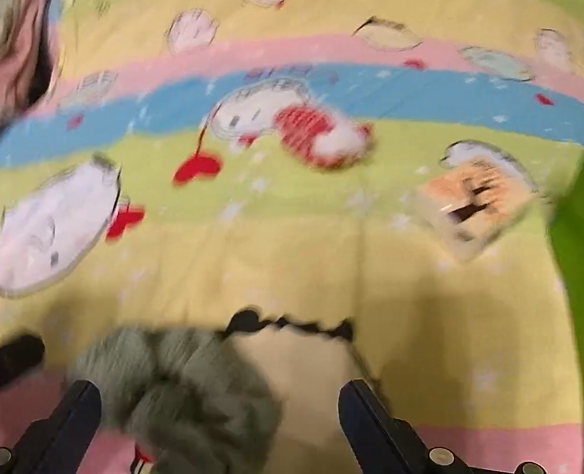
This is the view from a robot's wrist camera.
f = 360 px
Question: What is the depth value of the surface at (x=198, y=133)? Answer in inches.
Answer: Somewhere near 12.4 in.

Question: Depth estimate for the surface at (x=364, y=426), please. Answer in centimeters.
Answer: The camera is 9.1 cm from the surface at (x=364, y=426).

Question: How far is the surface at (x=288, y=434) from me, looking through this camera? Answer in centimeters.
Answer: I'd say 14.5 cm.

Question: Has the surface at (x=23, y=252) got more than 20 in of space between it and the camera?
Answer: Nope.

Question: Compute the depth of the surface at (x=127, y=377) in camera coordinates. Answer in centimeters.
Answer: I'd estimate 13.4 cm.

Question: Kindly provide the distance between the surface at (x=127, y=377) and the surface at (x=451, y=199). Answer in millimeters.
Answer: Estimated: 197 mm.

